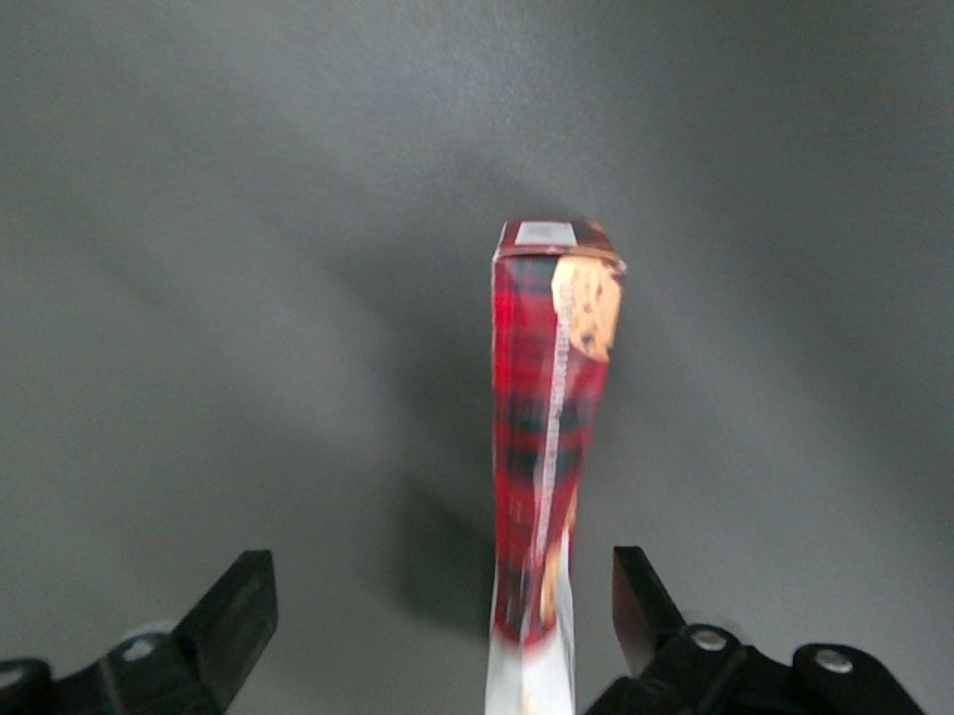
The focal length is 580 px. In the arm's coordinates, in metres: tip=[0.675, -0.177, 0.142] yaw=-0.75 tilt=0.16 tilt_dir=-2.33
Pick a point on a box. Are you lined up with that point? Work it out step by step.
Box: pixel (549, 432)
Where the gripper would land: (453, 401)
Gap right in the image ≈ 0.036 m
Gap up in the image ≈ 0.017 m (as if seen from straight overhead; perspective puts the point's pixel below the landing spot)
Image right, in the arm's axes = (cos(yaw), sin(yaw)) = (cos(-0.75), sin(-0.75)) = (0.732, -0.682)
Image up, in the arm's axes = (-sin(yaw), cos(yaw)) = (0.682, 0.732)
Move = gap right × image right + gap up × image up = 0.036 × (0.732, -0.682) + 0.017 × (0.682, 0.732) = (0.038, -0.012) m
New position = tip + move = (0.675, -0.177) + (0.038, -0.012) = (0.713, -0.189) m
Length of the move = √(0.038² + (-0.012)²) = 0.040 m
Lined up (within 0.02 m)? 0.040 ≥ 0.02, so no
